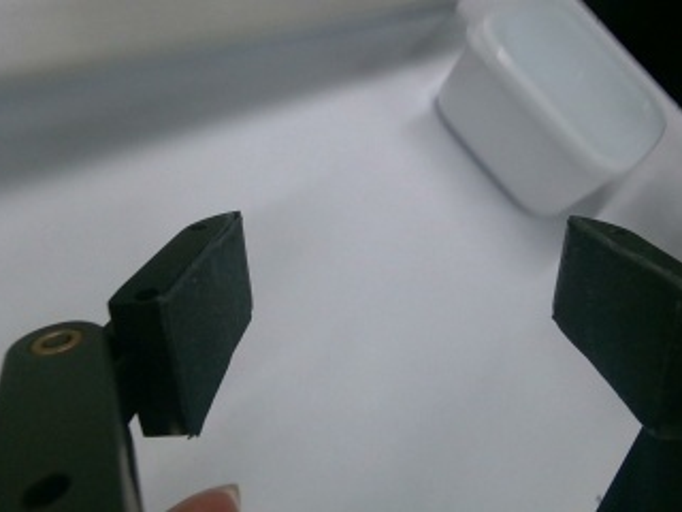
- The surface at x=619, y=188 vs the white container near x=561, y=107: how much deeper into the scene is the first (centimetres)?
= 10.8
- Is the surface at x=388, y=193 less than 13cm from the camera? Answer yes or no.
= no
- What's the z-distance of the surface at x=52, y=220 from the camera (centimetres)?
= 19.2
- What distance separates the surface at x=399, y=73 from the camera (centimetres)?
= 31.5
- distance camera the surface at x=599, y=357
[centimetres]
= 9.0
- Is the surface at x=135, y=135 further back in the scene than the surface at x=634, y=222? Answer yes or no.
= no
